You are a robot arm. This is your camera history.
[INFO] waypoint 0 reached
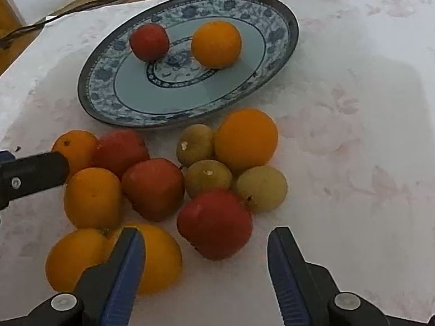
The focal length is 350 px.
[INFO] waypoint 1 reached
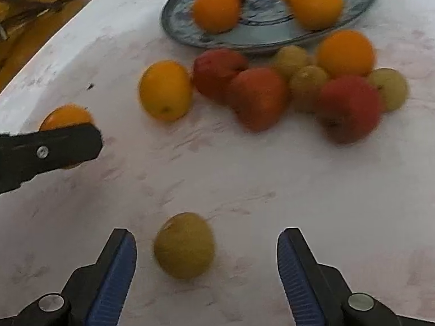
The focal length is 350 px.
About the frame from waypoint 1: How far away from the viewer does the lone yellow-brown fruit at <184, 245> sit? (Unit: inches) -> approx. 5.1 inches
